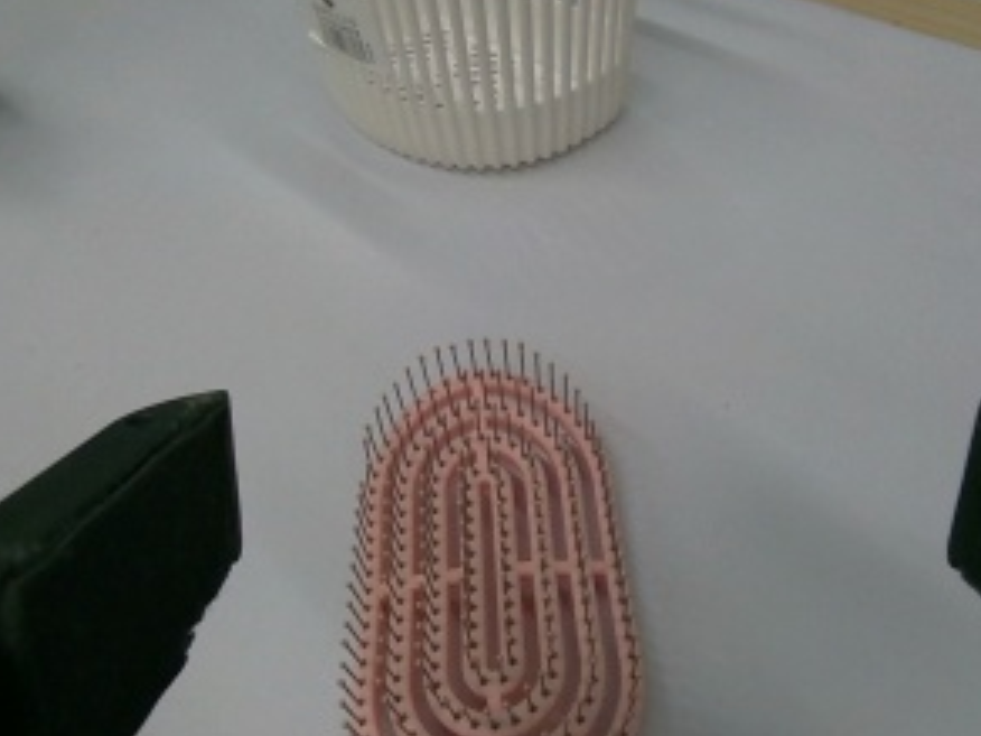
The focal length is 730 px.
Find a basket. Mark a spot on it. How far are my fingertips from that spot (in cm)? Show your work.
Where the fingertips would meet: at (577, 401), depth ≈ 11.2 cm
Basket: at (472, 58), depth ≈ 26.5 cm
Ahead = object depth - fingertip depth = 26.5 - 11.2 = 15.3 cm
Right of the fingertips ≈ -2.6 cm
Down from the fingertips ≈ -11.6 cm
Distance = √(ahead² + right² + down²) = √(15.3² + (-2.6)² + (-11.6)²) = 19.4 cm
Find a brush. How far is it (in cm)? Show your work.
Pixel: (498, 546)
Edge pixels: (354, 551), (619, 551)
Size in pixels = 619 - 354 = 265 px
Actual size ≈ 7.4 cm
Depth = focal length × actual size / size in pixels = 730 × 7.4 / 265 = 20.4 cm
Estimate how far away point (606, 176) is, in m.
0.301
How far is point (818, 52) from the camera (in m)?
0.344
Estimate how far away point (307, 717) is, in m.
0.182
